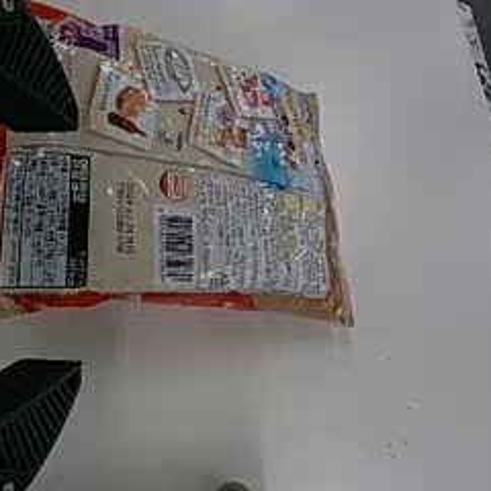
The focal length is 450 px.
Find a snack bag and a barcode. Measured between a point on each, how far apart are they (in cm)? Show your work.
Snack bag: at (160, 207), depth ≈ 21.1 cm
Barcode: at (176, 240), depth ≈ 21.2 cm
Gap in the image plane ≈ 1.7 cm
Depth gap = 21.2 − 21.1 = 0.1 cm
Distance = √(gap in the image plane² + depth gap²) = √(1.7² + 0.1²) = 1.7 cm
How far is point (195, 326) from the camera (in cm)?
25.3
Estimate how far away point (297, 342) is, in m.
0.279
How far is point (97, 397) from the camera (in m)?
0.219
